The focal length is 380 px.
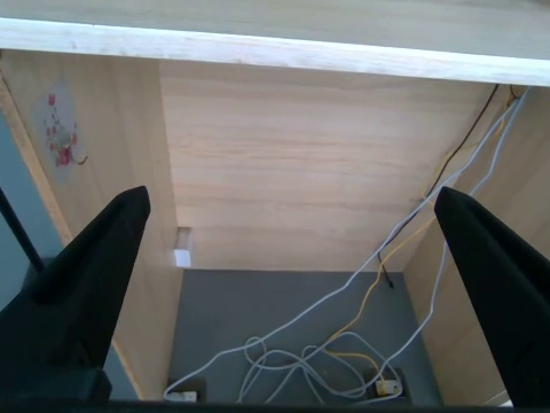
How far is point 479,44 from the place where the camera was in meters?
0.243

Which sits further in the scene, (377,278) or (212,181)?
(377,278)

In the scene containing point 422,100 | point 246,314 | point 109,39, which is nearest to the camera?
point 109,39

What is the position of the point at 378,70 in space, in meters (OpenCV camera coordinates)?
(0.060, -0.079, 0.230)

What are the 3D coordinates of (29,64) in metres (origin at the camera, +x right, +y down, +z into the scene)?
(-0.173, -0.099, 0.273)

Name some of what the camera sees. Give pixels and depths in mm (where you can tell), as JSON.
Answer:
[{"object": "tabletop", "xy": [280, 46], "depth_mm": 218}, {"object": "loose cables", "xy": [303, 360]}]

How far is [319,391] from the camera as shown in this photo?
3.379 ft

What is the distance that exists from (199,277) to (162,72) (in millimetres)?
655

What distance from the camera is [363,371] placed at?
42.27 inches

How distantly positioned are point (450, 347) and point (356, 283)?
320 millimetres

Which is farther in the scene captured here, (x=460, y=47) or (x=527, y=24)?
(x=527, y=24)

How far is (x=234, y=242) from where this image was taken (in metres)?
1.142

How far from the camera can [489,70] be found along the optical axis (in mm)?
235

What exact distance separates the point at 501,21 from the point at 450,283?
0.878 m

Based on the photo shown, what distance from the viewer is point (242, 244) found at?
1.149m

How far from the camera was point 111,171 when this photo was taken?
46.9cm

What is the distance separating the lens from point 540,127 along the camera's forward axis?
2.523ft

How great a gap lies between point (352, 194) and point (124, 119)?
2.148 feet
